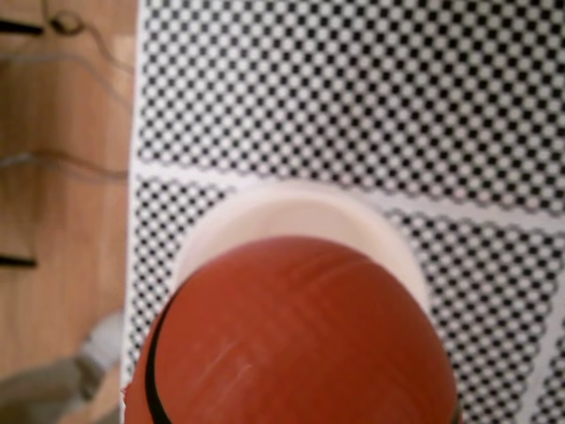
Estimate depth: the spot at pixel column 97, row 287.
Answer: 31.8 in
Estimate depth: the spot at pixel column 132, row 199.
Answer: 8.4 in
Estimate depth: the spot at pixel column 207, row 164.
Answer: 7.9 in
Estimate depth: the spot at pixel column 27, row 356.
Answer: 34.7 in
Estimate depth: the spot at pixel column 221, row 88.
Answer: 7.5 in
